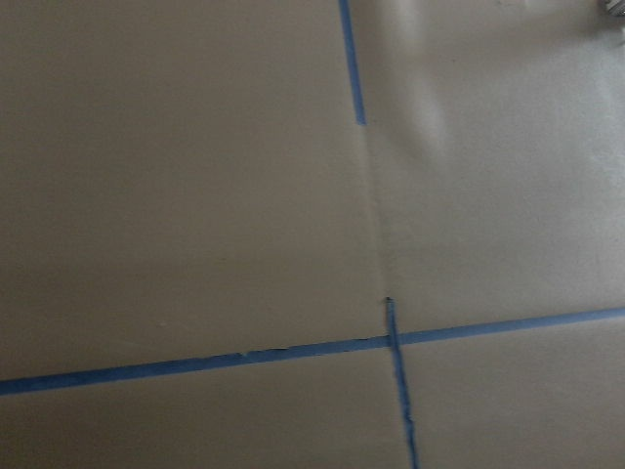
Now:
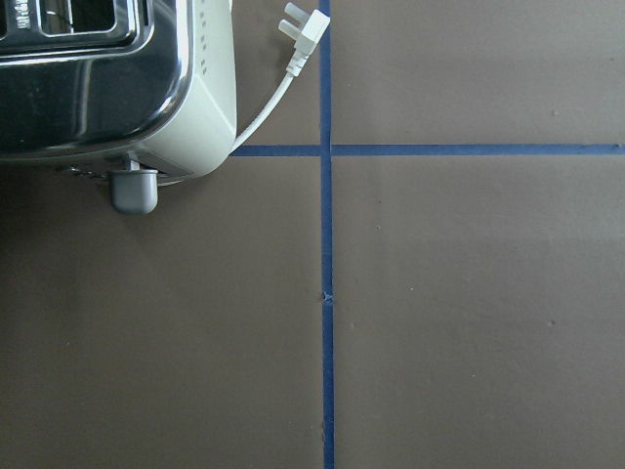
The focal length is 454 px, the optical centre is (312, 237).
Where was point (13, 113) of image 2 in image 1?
out of view
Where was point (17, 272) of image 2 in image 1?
out of view
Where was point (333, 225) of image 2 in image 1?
out of view
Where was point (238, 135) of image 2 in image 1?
out of view
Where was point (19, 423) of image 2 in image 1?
out of view
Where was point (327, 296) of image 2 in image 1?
out of view
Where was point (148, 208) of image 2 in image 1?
out of view
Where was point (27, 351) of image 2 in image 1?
out of view
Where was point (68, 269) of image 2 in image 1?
out of view
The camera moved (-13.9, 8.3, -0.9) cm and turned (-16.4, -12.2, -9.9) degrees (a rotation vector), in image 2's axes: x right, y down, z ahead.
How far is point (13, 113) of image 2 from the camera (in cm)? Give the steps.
In image 1: out of view, so can't triangulate
Estimated depth ≈ 21.7 cm
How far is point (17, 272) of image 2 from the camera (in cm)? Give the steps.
In image 1: out of view, so can't triangulate
Estimated depth ≈ 41.1 cm
